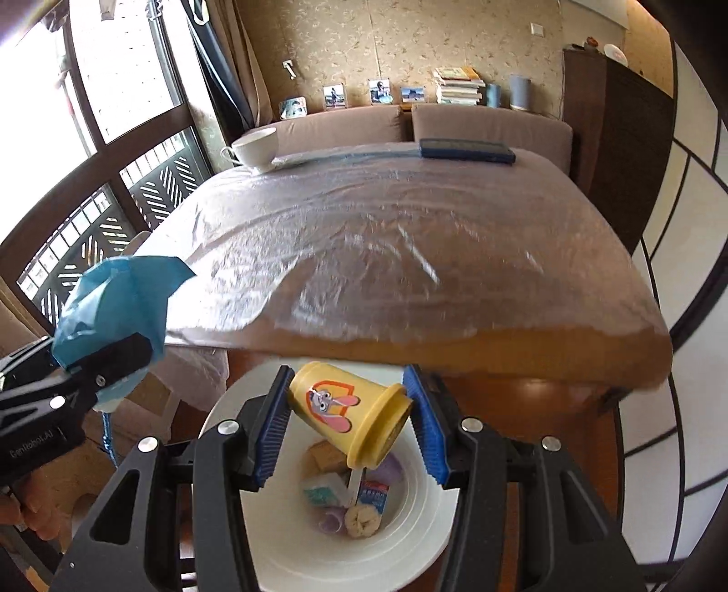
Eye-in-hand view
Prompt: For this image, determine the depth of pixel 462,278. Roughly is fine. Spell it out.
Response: Two hundred nine millimetres.

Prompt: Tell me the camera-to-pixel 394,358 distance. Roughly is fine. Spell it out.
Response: One hundred seventy-six millimetres.

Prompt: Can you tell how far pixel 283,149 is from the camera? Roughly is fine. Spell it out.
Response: One thousand three hundred sixty-eight millimetres.

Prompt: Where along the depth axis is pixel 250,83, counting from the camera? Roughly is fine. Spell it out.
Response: One thousand one hundred nineteen millimetres.

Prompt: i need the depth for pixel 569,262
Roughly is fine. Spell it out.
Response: Two hundred one millimetres.

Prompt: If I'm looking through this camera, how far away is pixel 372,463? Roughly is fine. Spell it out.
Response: Eighty-four millimetres.

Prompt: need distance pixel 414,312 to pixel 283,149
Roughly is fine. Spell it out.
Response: One thousand five hundred thirty-five millimetres.

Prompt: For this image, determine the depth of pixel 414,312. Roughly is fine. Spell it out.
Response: One hundred ninety-six millimetres.

